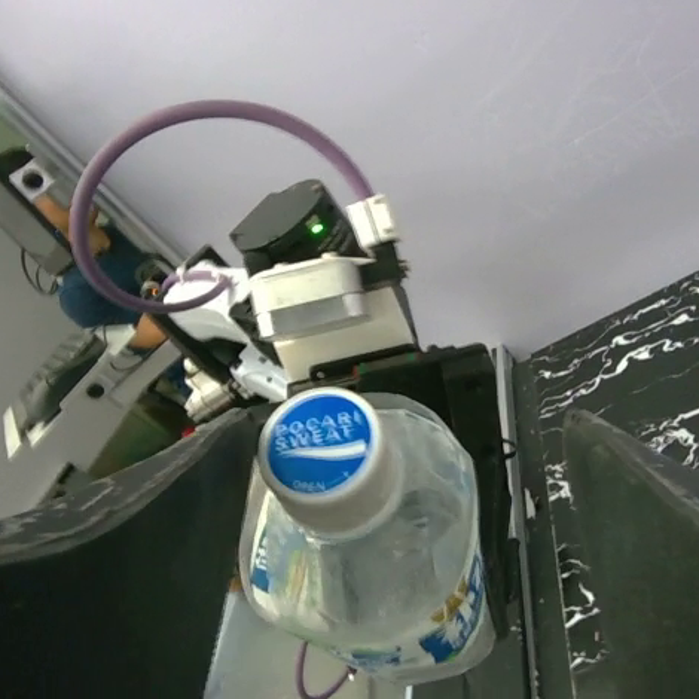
**Is the blue-white label at (319, 439) thinner than 10 millimetres in width? True or false?**
False

**Take the bottle at (362, 558) as the reference point: in the frame, is the blue-white label at (319, 439) up or down from it?**
Up

